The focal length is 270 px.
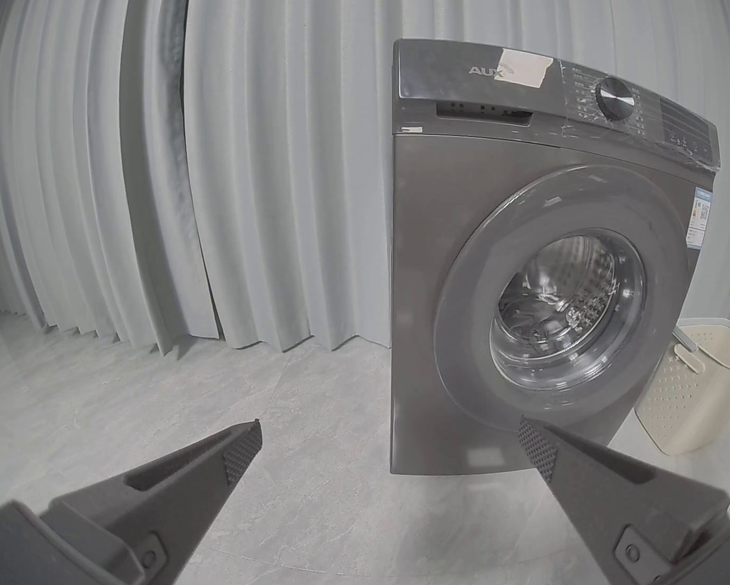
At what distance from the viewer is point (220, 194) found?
86.3 cm

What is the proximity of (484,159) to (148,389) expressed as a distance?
1.24 meters

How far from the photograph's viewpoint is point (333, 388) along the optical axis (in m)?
0.90

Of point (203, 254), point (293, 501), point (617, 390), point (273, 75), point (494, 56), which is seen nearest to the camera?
point (494, 56)

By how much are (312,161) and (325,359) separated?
70.6 cm

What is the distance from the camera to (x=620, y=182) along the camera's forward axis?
274 mm

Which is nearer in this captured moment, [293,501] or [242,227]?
[293,501]

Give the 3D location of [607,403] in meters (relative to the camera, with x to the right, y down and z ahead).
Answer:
(0.524, 0.249, 0.440)

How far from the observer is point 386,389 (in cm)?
88.4

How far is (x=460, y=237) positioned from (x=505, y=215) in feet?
0.21

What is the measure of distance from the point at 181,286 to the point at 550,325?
1.24 metres

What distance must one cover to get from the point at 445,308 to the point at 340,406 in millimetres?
608

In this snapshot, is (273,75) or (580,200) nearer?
(580,200)

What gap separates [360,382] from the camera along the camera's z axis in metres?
0.92

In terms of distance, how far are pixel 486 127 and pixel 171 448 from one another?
1040 mm

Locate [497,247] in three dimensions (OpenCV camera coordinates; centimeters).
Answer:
(16.7, -5.7, 32.1)

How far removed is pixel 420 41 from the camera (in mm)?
246

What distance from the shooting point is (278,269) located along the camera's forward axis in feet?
3.16

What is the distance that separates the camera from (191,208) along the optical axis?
0.88 meters

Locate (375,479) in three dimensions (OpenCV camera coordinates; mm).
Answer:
(19, 459, 593)

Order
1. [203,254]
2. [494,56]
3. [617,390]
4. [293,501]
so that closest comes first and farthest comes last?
[494,56] → [617,390] → [293,501] → [203,254]

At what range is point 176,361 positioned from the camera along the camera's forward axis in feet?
3.34

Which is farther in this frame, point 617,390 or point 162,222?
point 162,222
